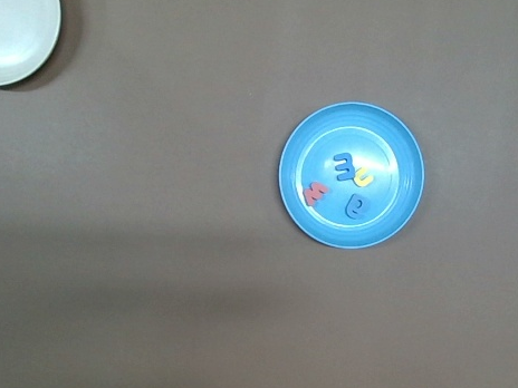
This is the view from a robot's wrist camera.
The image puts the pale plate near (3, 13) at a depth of 574 millimetres.
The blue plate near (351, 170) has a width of 196 millimetres.
